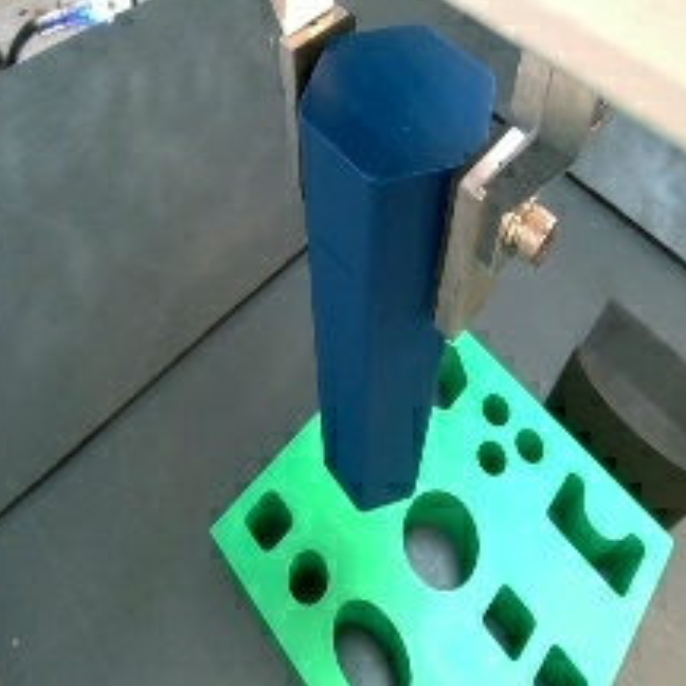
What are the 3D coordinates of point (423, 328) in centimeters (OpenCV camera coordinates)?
(2.6, -0.3, 16.1)

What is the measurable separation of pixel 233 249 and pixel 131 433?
0.492 feet

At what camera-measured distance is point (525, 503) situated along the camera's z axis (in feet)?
1.152

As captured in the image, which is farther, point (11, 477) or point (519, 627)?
point (11, 477)

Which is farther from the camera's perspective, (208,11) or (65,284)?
(208,11)

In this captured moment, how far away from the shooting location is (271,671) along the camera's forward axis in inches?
13.52

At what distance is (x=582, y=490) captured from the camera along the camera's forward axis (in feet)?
1.185

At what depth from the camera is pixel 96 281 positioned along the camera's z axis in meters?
0.393

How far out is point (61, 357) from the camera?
38.4 cm

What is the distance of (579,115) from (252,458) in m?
0.353

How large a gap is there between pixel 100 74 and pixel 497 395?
0.358 m

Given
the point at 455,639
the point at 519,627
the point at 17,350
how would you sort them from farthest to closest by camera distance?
the point at 17,350 > the point at 519,627 > the point at 455,639

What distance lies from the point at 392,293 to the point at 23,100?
0.329 m

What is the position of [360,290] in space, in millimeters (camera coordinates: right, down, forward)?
(5, -11, 144)

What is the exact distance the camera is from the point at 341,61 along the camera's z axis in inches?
5.49

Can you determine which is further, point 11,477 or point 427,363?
point 11,477

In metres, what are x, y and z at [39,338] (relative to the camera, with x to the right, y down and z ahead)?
(-0.225, -0.003, 0.371)

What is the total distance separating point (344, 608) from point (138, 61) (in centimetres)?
34.8

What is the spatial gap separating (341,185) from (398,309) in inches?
1.40

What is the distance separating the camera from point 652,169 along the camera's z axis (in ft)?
1.762

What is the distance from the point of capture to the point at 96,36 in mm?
373

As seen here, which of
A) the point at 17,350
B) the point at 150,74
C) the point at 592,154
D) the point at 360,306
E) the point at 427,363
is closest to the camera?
the point at 360,306

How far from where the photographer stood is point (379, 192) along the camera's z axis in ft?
0.394
